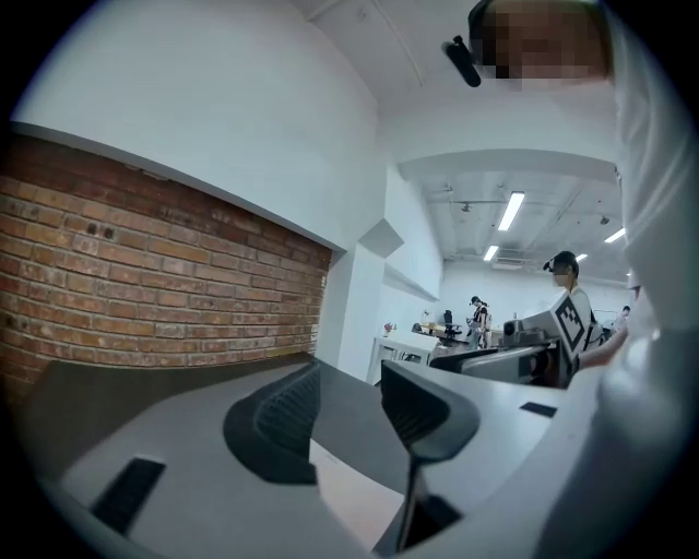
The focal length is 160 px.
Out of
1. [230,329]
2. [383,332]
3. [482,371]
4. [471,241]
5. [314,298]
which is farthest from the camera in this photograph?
[471,241]

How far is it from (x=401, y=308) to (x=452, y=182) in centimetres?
214.7

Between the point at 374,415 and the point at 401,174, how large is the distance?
1.48 m

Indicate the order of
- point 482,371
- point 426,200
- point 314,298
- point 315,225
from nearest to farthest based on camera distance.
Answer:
point 482,371 < point 315,225 < point 314,298 < point 426,200

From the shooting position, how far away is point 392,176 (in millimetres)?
981

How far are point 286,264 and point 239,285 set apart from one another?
25.7cm

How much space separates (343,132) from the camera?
837 millimetres

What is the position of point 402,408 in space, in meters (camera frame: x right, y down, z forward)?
(0.028, 0.068, 0.073)

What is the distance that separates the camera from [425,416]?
57mm

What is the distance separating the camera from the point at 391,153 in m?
1.03

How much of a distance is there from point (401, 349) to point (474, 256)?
437.5 centimetres

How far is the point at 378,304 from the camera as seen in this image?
124.5 centimetres

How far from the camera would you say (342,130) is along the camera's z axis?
2.714 ft

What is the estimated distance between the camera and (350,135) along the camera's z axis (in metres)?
0.89

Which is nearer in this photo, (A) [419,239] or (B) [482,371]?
(B) [482,371]

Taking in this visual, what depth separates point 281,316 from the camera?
2.637 feet

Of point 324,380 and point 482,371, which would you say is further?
point 324,380

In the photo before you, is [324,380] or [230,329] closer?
[230,329]

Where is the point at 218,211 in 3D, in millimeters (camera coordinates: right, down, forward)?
(-518, -277, 518)

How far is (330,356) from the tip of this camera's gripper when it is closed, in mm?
928

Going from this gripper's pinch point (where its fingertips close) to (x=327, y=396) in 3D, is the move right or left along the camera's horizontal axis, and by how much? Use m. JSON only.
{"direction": "left", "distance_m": 0.096}

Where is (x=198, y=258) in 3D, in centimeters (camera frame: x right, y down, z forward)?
(-56.5, -8.6, 48.0)

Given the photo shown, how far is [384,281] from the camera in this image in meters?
1.84

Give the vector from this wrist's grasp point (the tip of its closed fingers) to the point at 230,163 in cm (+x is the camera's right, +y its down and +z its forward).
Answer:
(-41.4, -45.7, 30.4)

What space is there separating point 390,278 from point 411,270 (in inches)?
13.04

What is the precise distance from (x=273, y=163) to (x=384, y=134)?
113.2 cm

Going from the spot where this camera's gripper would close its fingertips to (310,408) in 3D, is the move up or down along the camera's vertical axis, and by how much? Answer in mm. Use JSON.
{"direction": "down", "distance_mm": 19}
